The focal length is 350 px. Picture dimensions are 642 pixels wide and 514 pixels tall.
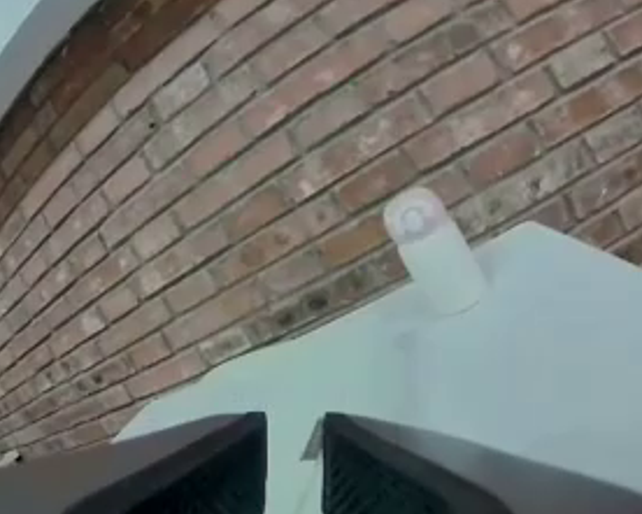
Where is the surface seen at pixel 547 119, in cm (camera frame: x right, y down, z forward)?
(32.4, -19.1, 43.7)

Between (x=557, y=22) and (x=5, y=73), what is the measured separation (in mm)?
902

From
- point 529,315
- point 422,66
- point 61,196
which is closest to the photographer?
point 529,315

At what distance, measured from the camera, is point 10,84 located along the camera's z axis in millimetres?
472

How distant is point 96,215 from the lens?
592 mm

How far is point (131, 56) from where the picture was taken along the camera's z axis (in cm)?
50.6

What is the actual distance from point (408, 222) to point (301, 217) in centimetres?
22.8

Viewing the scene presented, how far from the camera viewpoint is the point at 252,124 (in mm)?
506

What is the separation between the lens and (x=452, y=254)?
34.5 cm

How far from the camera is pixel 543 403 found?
19.4cm

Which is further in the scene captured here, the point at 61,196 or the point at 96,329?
the point at 96,329

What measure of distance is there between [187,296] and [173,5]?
0.50m

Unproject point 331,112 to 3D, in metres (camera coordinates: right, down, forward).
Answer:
(0.017, -0.208, 0.484)

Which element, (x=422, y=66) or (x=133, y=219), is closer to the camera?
(x=422, y=66)

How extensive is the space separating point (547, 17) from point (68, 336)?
1084mm

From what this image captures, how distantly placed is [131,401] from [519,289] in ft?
2.54

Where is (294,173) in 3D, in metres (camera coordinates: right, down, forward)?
(-0.039, -0.125, 0.515)

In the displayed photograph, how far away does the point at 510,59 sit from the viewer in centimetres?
42.5

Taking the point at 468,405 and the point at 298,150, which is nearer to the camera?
the point at 468,405

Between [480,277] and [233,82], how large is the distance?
1.442ft

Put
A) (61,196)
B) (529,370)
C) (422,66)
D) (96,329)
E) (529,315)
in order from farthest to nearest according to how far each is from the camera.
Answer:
1. (96,329)
2. (61,196)
3. (422,66)
4. (529,315)
5. (529,370)

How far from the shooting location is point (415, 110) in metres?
0.47

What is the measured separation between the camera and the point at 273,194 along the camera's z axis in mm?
527
